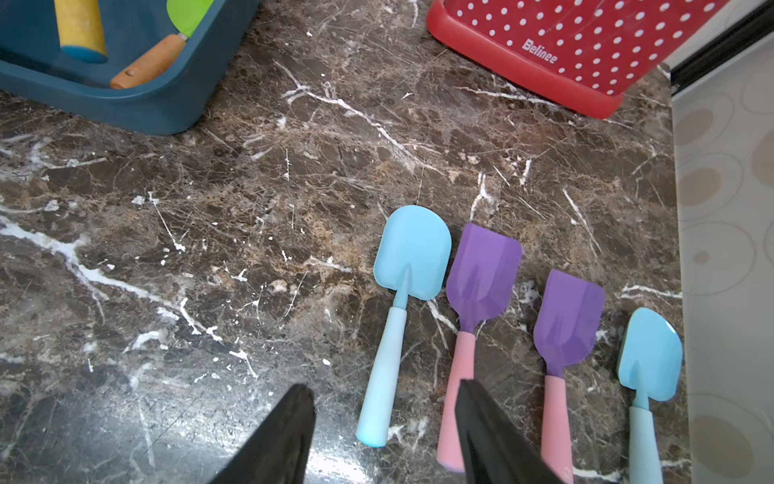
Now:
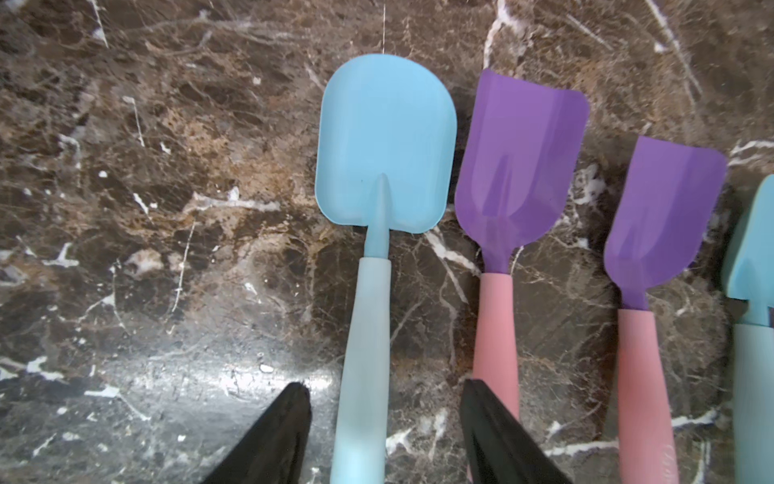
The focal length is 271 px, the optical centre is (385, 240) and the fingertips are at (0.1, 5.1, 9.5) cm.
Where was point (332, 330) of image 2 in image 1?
[366, 347]
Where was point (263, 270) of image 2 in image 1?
[336, 303]
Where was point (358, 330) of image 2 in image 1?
[384, 346]
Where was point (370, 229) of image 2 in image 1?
[398, 292]
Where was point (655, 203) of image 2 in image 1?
[563, 310]
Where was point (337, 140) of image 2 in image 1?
[389, 243]
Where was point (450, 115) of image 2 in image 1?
[448, 239]
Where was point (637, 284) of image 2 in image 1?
[557, 361]
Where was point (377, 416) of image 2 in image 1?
[386, 404]
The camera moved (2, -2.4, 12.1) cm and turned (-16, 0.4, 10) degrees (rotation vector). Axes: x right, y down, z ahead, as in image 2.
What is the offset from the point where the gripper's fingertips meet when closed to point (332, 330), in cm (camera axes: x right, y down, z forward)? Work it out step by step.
Same point in image 1: (366, 347)
Lens distortion: small, but non-square pixels can throw off triangulation
Depth by eye ≈ 15.0 cm
Right of the camera ≈ -3.0 cm
Down from the camera ≈ 4.6 cm
Offset = (right, down, depth) − fingertips = (-3.0, 4.6, 15.0) − (0.1, 5.1, 9.5) = (-3.1, -0.5, 5.5) cm
Would the fingertips close on that exact spot? no
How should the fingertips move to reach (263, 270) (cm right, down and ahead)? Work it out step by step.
Same point in image 1: (336, 303)
Lens distortion: small
With the camera's turn undone = (336, 303) rotated by (16, -0.4, -10) degrees = (340, 234)
Parallax in x = 340 − 263 = 77 px
Pixels from centre = 340 − 385 = -45 px
Depth = (focal length × move right − pixels from centre × move ahead) ÷ parallax = (271 × 2 − (-45) × 12.1) ÷ 77 = (542 − (-544.5)) ÷ 77 = 1086.5 ÷ 77 = 14.1 cm
Right of the camera = (x − centre x) × depth ÷ focal length = (263 − 385) × 14.1 ÷ 271 = -6.3 cm
Down from the camera = (y − centre y) × depth ÷ focal length = (270 − 240) × 14.1 ÷ 271 = 1.6 cm
Offset = (right, down, depth) − fingertips = (-6.3, 1.6, 14.1) − (0.1, 5.1, 9.5) = (-6.4, -3.5, 4.6) cm
Would the fingertips close on that exact spot? no
